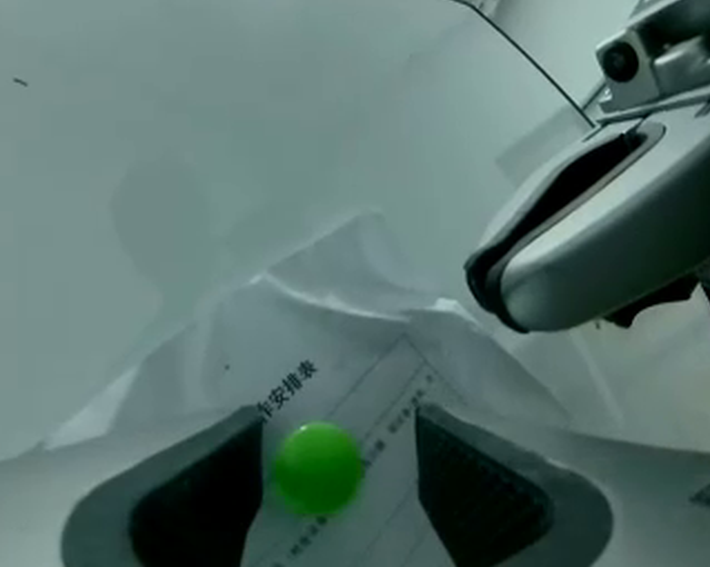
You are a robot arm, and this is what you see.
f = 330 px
As seen in the photo, which lies farther from the camera: point <314, 16> or point <330, 408>? Answer in JSON. Answer: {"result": "point <314, 16>"}
Camera-to-magnet at pixel <319, 468> range, in m? Answer in JSON. Answer: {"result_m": 0.110}
Give the depth of point <179, 376> relative to the camera. In m, please. Answer in JSON. Answer: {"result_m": 0.105}
depth of point <448, 136>
In m, please. Answer in JSON. Answer: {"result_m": 0.239}
Assess if point <58, 374> is at a larger distance from the camera than point <363, 461>. Answer in JSON. Answer: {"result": false}
I need the actual distance from the magnet at pixel <319, 468> to point <363, 461>, not the on-screen one. In m, please. Answer in JSON. Answer: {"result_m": 0.016}
